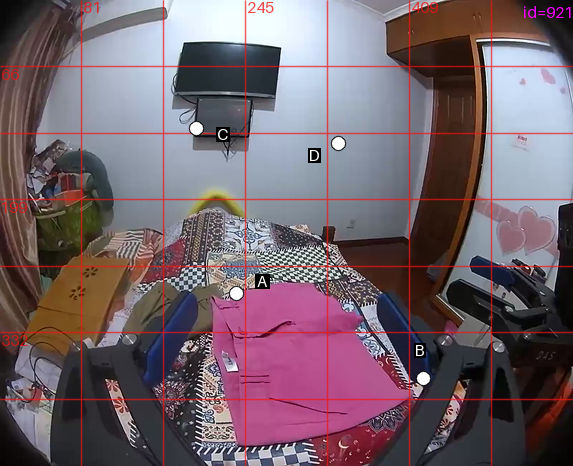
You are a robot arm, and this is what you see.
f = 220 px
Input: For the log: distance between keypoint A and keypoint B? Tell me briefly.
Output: roughly 0.55 metres
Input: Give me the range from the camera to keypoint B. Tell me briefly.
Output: Looks like 0.06 metres.
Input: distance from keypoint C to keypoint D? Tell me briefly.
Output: approx 1.14 metres
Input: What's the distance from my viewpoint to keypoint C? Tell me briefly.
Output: Close to 1.32 metres.
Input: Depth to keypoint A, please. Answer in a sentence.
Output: Keypoint A sits about 0.56 metres away.
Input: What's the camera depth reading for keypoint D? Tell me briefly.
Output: Depth: 1.74 metres.
